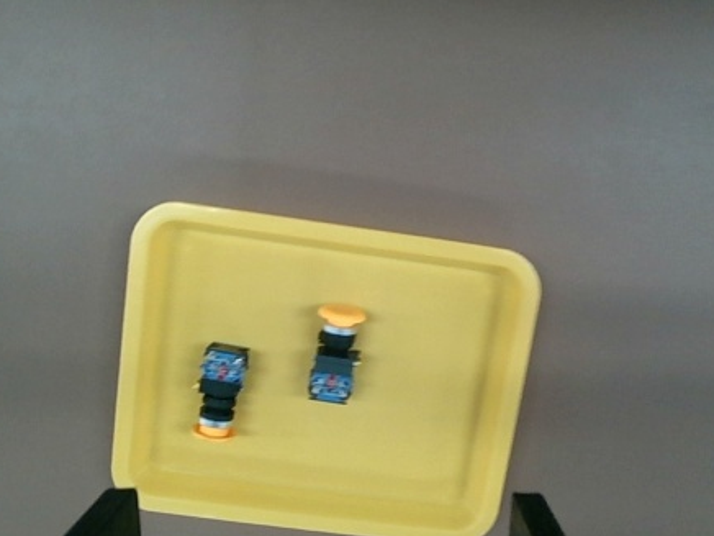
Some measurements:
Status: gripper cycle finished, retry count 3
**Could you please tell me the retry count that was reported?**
3 retries

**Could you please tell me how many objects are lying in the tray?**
There are two objects lying in the tray.

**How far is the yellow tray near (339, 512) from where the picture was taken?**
55.5 centimeters

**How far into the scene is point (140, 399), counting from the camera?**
53.9 centimeters

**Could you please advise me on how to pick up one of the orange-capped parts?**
Grip it gently across its body.

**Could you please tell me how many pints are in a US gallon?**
8 pints

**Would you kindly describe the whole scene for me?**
A yellow tray with rounded corners rests on a plain grey surface. Inside it lie push-button-like components with orange caps, black middles and blue ends, pointing in opposite directions. Dark gripper tips are visible at the bottom edge of the photo.

